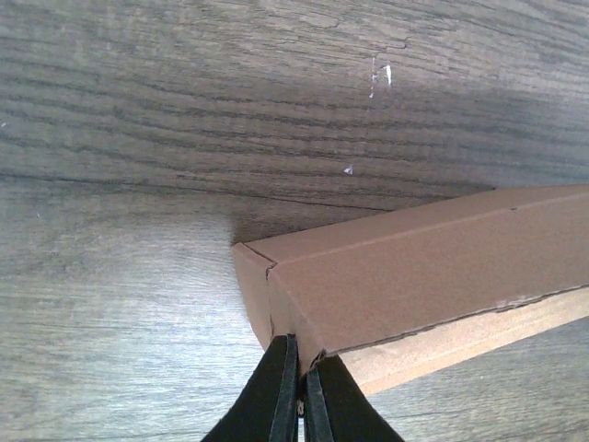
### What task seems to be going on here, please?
Possibly gripping or moving a cardboard object.

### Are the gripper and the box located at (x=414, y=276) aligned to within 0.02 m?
Nope.

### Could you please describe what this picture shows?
A brown cardboard box-like object sits on a weathered, grey-brown wood-grain surface, with the dark tips of a gripper at its near corner.

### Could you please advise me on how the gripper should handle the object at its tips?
Please grip it gently by its edge so that the cardboard isn't crushed or torn.

